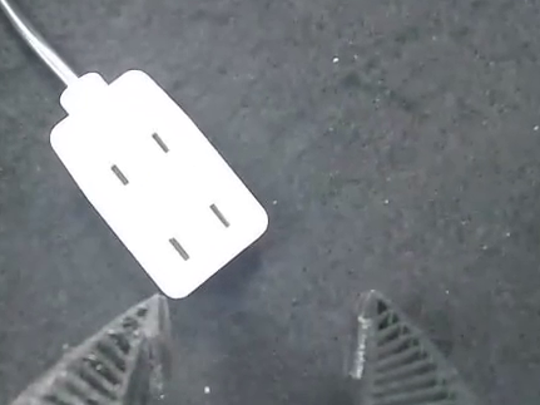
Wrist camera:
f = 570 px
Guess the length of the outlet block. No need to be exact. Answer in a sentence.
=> Measured along its longest side, the outlet block is about 0.06m.
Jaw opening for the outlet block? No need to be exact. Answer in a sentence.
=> Width-wise, the outlet block comes in at 0.03m.
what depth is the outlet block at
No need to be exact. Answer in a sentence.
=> Looking through the camera, the outlet block is about 0.13m away.
